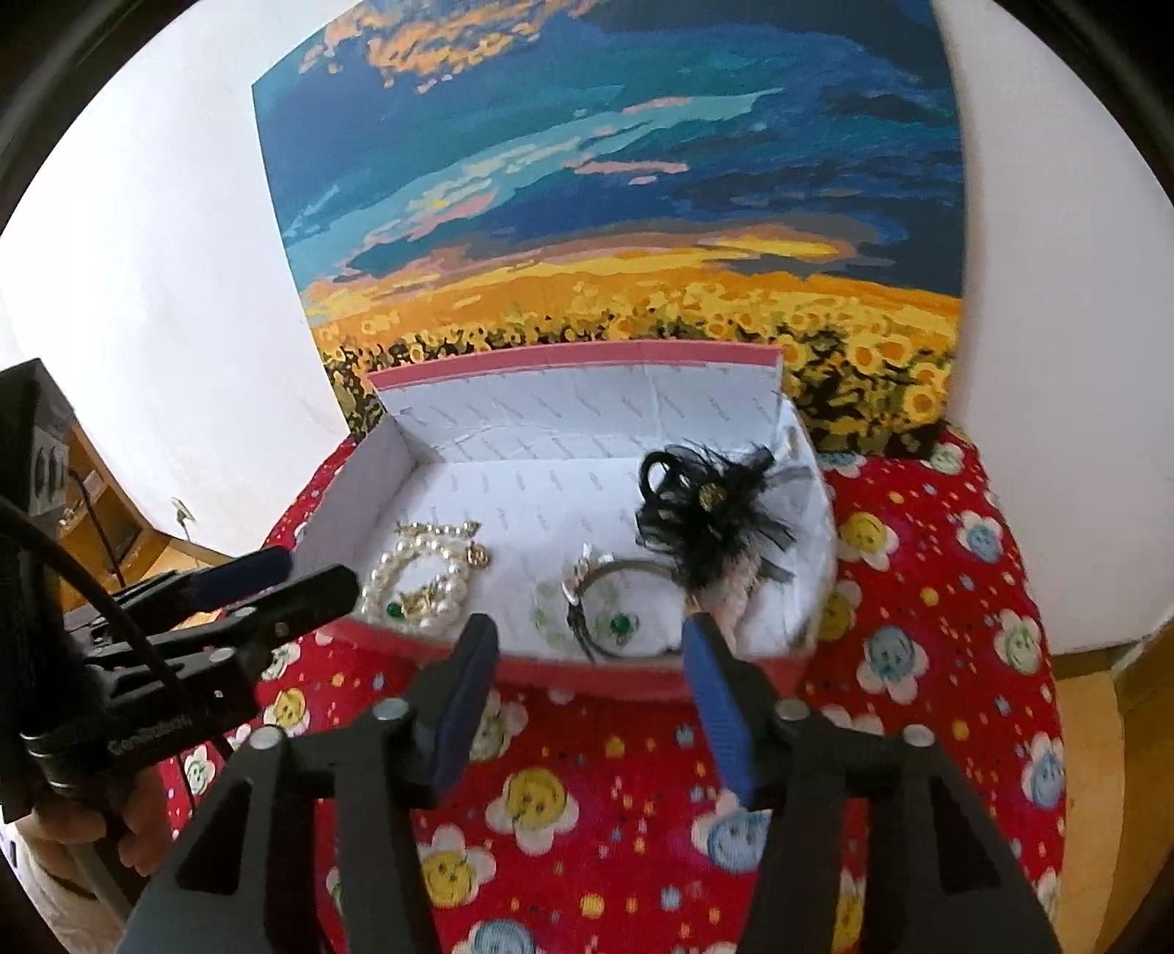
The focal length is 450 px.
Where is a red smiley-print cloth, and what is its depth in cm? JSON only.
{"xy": [588, 826], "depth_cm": 15.1}
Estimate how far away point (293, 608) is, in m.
0.12
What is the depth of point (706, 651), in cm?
10.0
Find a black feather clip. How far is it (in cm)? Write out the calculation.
Location: (703, 514)
Endpoints: (637, 529), (759, 499)
Size in pixels = √((759 − 637)² + (529 − 499)²) = 126 px
True size ≈ 6.3 cm
Distance from the camera = focal length × true size ÷ size in pixels = 450 × 6.3 ÷ 126 = 22.5 cm
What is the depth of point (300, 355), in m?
0.41
